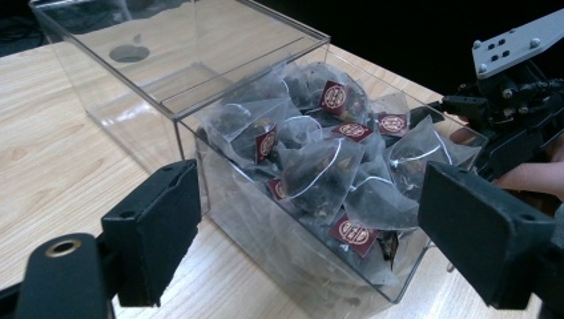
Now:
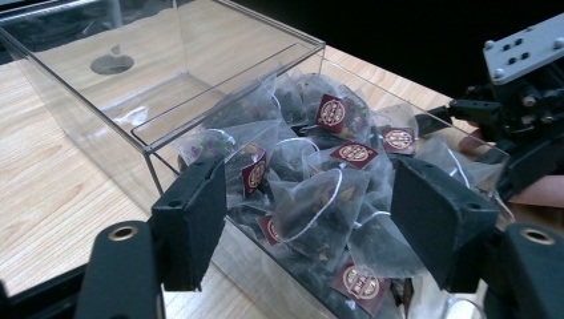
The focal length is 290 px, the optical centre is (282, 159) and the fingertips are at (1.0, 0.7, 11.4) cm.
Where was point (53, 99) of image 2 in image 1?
[82, 80]
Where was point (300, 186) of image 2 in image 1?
[305, 151]
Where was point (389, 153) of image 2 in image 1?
[383, 135]
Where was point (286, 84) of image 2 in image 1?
[294, 72]
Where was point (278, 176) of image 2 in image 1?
[286, 147]
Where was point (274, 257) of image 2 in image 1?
[284, 207]
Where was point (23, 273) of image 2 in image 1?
[53, 231]
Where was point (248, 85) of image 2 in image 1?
[260, 70]
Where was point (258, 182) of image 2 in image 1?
[268, 152]
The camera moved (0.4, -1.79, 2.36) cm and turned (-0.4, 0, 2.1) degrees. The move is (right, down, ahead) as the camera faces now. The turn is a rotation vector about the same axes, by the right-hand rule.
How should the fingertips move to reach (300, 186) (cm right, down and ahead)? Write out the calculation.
Match in image 1: (305, 151)
Lens distortion: small
Without the rotation = (305, 151) rotated by (0.4, 0, -2.1) degrees = (305, 148)
Disparity in y = 148 − 186 = -38 px
Pixels from centre = 148 − 159 = -11 px
Depth = (focal length × move down − pixels from centre × move ahead) ÷ disparity = (290 × (-1.79) − (-11) × 2.36) ÷ (-38) = (-519.1 − (-25.96)) ÷ (-38) = -493.14 ÷ (-38) = 13.0 cm
Right of the camera = (x − centre x) × depth ÷ focal length = (300 − 282) × 13.0 ÷ 290 = 0.8 cm
Down from the camera = (y − centre y) × depth ÷ focal length = (186 − 159) × 13.0 ÷ 290 = 1.2 cm
From the fingertips = (right, down, depth) − fingertips = (0.8, 1.2, 13.0) − (1.0, 0.7, 11.4) = (-0.2, 0.5, 1.6) cm
If I closed now, would that point be between the fingertips? maybe
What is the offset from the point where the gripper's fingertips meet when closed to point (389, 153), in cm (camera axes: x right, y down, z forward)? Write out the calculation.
Match in image 1: (383, 135)
Lens distortion: small
Without the rotation = (383, 135) rotated by (0.4, 0, -2.1) degrees = (382, 129)
Disparity in y = 129 − 153 = -24 px
Pixels from centre = 129 − 159 = -30 px
Depth = (focal length × move down − pixels from centre × move ahead) ÷ disparity = (290 × (-1.79) − (-30) × 2.36) ÷ (-24) = (-519.1 − (-70.8)) ÷ (-24) = -448.3 ÷ (-24) = 18.7 cm
Right of the camera = (x − centre x) × depth ÷ focal length = (389 − 282) × 18.7 ÷ 290 = 6.9 cm
Down from the camera = (y − centre y) × depth ÷ focal length = (153 − 159) × 18.7 ÷ 290 = -0.4 cm
From the fingertips = (right, down, depth) − fingertips = (6.9, -0.4, 18.7) − (1.0, 0.7, 11.4) = (5.9, -1.1, 7.3) cm
If I closed now, would that point be between the fingertips? no
